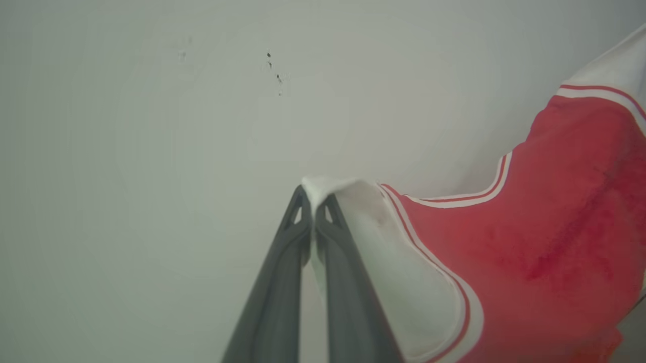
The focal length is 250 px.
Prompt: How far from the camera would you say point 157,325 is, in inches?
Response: 12.5 in.

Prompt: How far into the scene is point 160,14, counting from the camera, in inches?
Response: 10.2 in.

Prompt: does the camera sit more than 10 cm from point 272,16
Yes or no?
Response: Yes.

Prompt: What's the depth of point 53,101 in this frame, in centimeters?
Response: 25.6 cm.

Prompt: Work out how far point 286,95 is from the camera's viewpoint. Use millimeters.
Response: 297 mm.

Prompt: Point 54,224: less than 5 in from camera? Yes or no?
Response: No.

